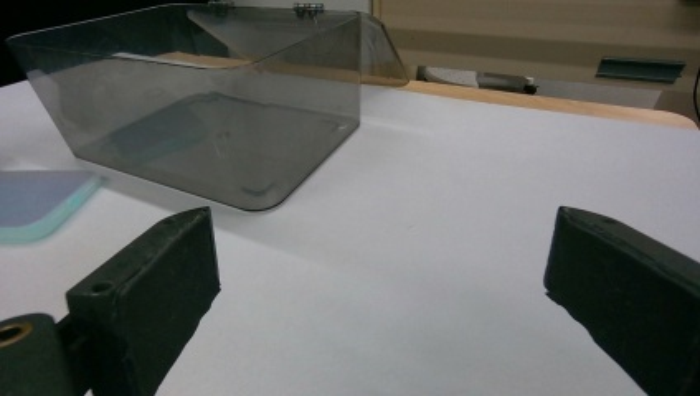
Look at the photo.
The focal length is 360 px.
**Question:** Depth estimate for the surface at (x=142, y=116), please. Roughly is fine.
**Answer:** 24 centimeters

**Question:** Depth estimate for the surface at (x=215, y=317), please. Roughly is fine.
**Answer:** 18 centimeters

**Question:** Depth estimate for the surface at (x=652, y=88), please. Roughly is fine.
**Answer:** 114 centimeters

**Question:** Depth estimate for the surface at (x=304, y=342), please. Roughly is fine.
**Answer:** 17 centimeters

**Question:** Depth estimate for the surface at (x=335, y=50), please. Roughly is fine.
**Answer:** 26 centimeters

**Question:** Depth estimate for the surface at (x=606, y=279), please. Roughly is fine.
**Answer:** 7 centimeters

